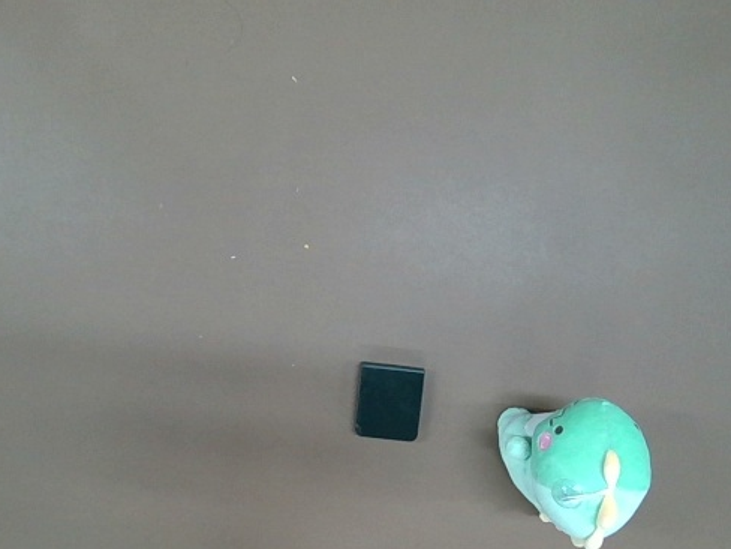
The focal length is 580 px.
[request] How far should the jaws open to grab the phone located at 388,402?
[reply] about 7.2 centimeters
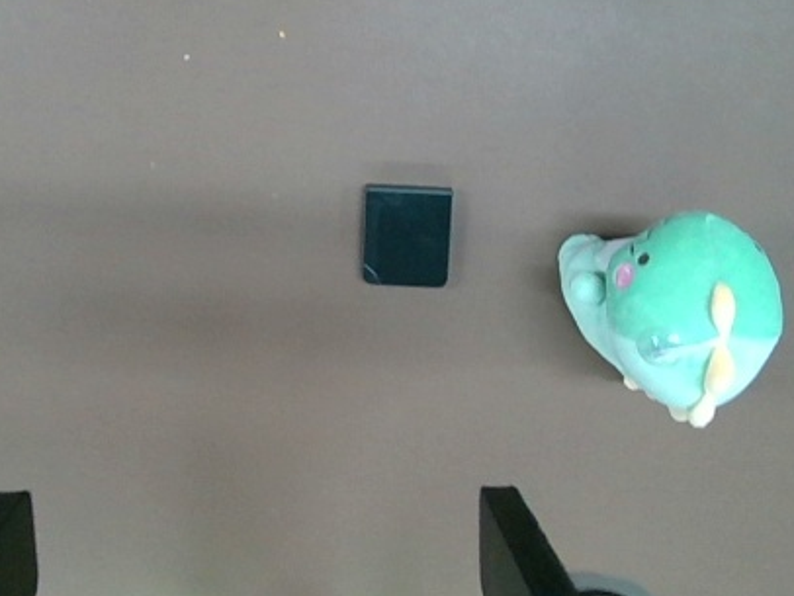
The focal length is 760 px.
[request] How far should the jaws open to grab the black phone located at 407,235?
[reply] about 7.2 centimeters
